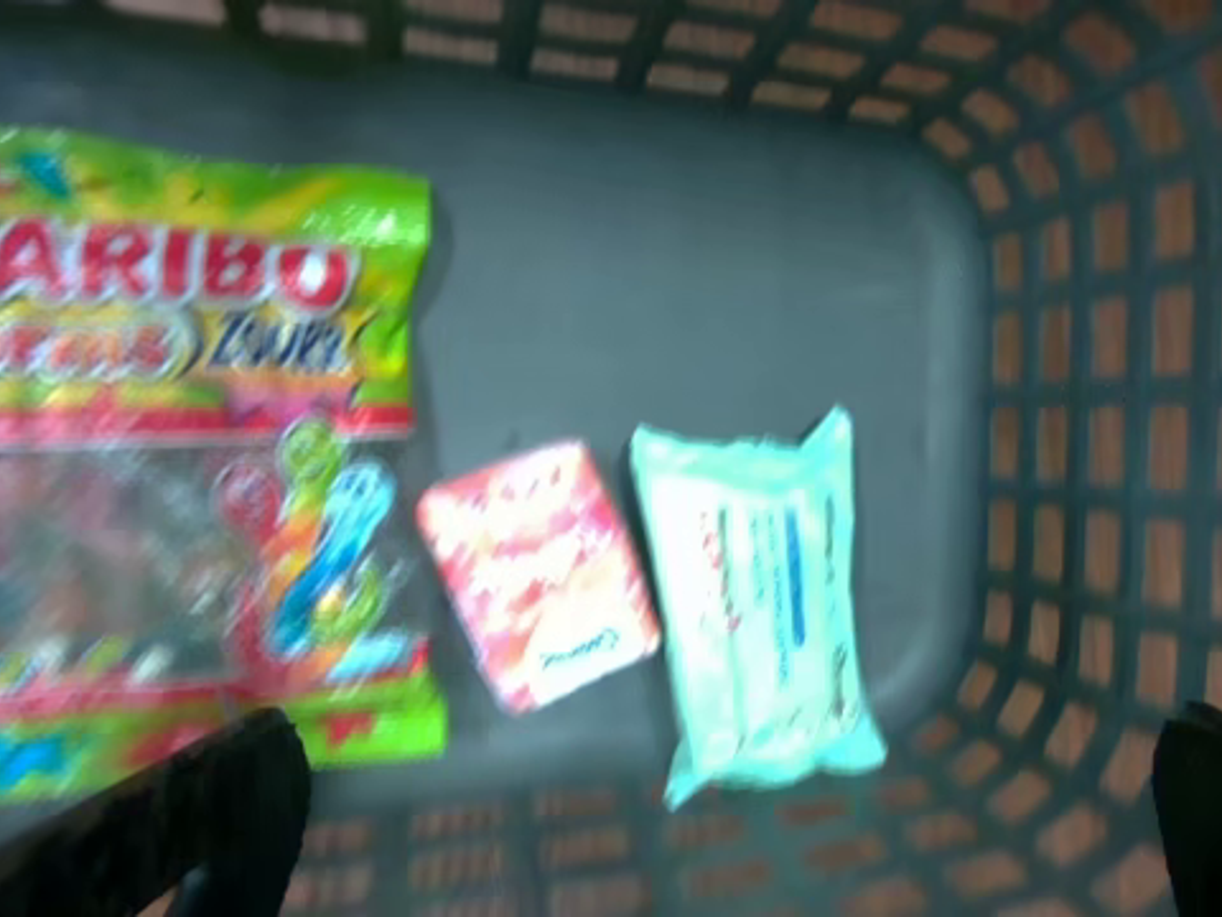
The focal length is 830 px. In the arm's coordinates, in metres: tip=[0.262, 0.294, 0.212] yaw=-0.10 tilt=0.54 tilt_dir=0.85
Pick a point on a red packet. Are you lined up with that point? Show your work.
Red packet: at (520, 526)
Where the gripper would land: (551, 552)
Gap right in the picture ≈ -0.009 m
Gap up in the picture ≈ 0.008 m
Picture right, in the arm's axes = (cos(yaw), sin(yaw)) = (cos(-0.10), sin(-0.10)) = (0.995, -0.100)
Picture up, in the arm's axes = (-sin(yaw), cos(yaw)) = (0.100, 0.995)
Move = gap right × picture right + gap up × picture up = -0.009 × (0.995, -0.100) + 0.008 × (0.100, 0.995) = (-0.008, 0.009) m
New position = tip + move = (0.262, 0.294) + (-0.008, 0.009) = (0.254, 0.303) m
Distance to move = √((-0.008)² + 0.009²) = 0.012 m
Lined up (within 0.02 m)? 0.012 < 0.02, so yes
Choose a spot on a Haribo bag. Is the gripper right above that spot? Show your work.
Haribo bag: at (164, 294)
Where the gripper would land: (551, 552)
Gap right in the picture ≈ -0.103 m
Gap up in the picture ≈ 0.073 m
Picture right, in the arm's axes = (cos(yaw), sin(yaw)) = (cos(-0.10), sin(-0.10)) = (0.995, -0.100)
Picture up, in the arm's axes = (-sin(yaw), cos(yaw)) = (0.100, 0.995)
Move = gap right × picture right + gap up × picture up = -0.103 × (0.995, -0.100) + 0.073 × (0.100, 0.995) = (-0.095, 0.083) m
New position = tip + move = (0.262, 0.294) + (-0.095, 0.083) = (0.167, 0.377) m
Distance to move = √((-0.095)² + 0.083²) = 0.126 m
Lined up (within 0.02 m)? 0.126 ≥ 0.02, so no
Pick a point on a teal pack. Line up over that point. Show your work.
Teal pack: at (747, 500)
Where the gripper would land: (551, 552)
Gap right in the picture ≈ 0.064 m
Gap up in the picture ≈ 0.015 m
Picture right, in the arm's axes = (cos(yaw), sin(yaw)) = (cos(-0.10), sin(-0.10)) = (0.995, -0.100)
Picture up, in the arm's axes = (-sin(yaw), cos(yaw)) = (0.100, 0.995)
Move = gap right × picture right + gap up × picture up = 0.064 × (0.995, -0.100) + 0.015 × (0.100, 0.995) = (0.065, 0.009) m
New position = tip + move = (0.262, 0.294) + (0.065, 0.009) = (0.327, 0.303) m
Distance to move = √(0.065² + 0.009²) = 0.066 m
Lined up to begin with (within 0.02 m)? 0.066 ≥ 0.02, so no
